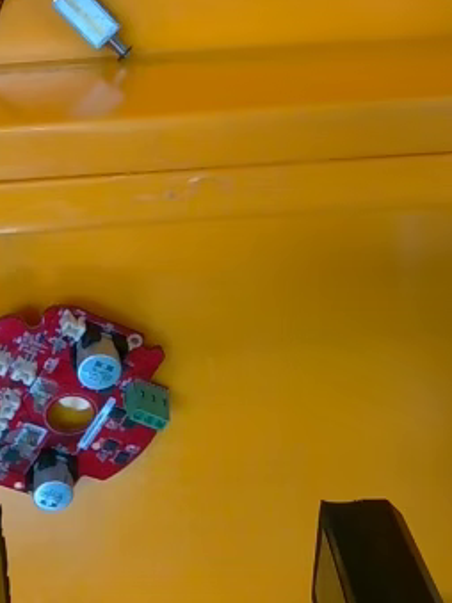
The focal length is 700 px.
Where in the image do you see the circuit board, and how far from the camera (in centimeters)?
[50,404], 27.6 centimeters

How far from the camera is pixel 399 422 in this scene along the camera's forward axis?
1.015ft

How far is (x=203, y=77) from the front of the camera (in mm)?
205

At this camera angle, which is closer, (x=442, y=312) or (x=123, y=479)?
(x=442, y=312)

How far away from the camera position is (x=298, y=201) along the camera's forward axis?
0.188m

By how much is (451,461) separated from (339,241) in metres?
0.120

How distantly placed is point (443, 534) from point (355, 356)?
0.109 meters

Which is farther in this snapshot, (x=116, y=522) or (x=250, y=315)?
(x=116, y=522)

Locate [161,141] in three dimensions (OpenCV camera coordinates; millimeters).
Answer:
(-17, -41, 176)

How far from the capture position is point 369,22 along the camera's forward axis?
0.228 meters

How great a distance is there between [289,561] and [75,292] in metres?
0.167

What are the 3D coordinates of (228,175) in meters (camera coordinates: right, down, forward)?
(0.001, -0.033, 0.182)

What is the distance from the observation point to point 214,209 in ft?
0.613

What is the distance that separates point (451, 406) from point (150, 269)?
140 mm

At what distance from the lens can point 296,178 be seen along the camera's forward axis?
184mm

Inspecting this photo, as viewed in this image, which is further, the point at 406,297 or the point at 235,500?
the point at 235,500

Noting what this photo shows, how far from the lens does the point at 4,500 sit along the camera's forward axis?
0.313 metres

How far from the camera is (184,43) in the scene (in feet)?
0.740
